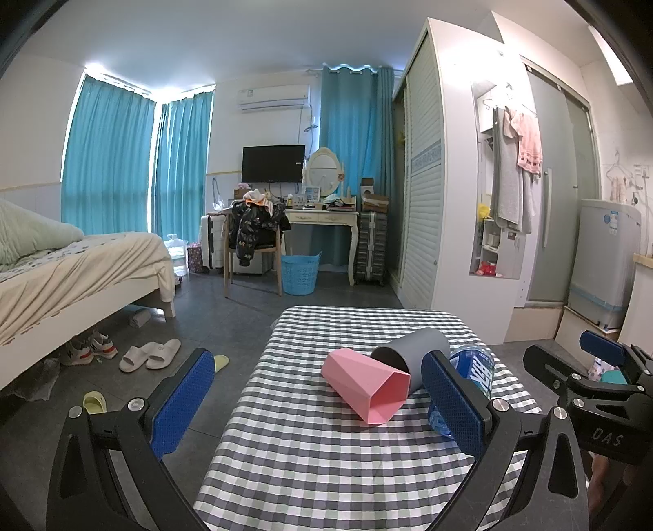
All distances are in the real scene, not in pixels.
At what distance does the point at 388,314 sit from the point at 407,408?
0.282 metres

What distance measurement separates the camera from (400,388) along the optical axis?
249 millimetres

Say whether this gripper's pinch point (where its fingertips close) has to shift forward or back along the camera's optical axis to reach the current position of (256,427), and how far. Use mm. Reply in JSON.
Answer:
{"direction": "forward", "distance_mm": 101}

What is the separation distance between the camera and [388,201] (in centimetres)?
250.1

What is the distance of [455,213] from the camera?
1.126m

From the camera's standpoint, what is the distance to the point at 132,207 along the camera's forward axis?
8.631 feet

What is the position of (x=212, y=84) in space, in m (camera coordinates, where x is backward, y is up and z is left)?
(-2.466, 2.698, 1.454)

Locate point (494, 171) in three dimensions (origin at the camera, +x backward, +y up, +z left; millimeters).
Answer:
(-1054, 606, -990)

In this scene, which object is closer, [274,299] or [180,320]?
[180,320]

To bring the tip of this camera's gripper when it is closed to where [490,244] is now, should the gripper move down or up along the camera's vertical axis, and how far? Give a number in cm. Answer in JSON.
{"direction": "up", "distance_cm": 23.2}

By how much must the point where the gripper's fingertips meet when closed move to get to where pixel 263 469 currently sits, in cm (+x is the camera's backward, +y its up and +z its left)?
(-4.9, -14.0, 5.0)

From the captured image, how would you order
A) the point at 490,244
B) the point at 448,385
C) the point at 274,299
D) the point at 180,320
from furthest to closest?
the point at 274,299 → the point at 180,320 → the point at 490,244 → the point at 448,385

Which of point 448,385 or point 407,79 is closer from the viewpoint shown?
point 448,385

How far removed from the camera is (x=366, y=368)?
258 mm

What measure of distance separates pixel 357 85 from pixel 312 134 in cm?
85.4

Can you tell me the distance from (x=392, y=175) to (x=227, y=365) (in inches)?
94.40

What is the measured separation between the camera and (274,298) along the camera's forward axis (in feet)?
6.684

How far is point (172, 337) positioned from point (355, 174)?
2.361m

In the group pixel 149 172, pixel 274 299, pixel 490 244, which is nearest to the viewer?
pixel 490 244

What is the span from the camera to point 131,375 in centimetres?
90.7

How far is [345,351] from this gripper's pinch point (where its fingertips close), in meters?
0.183

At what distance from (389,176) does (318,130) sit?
0.967 m

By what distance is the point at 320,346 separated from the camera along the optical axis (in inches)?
15.92

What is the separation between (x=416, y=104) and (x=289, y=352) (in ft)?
6.585

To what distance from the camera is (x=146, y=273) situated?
48.98 inches

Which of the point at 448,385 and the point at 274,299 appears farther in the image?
the point at 274,299

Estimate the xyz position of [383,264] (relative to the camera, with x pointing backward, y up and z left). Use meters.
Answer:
(-2.395, 0.151, -0.649)
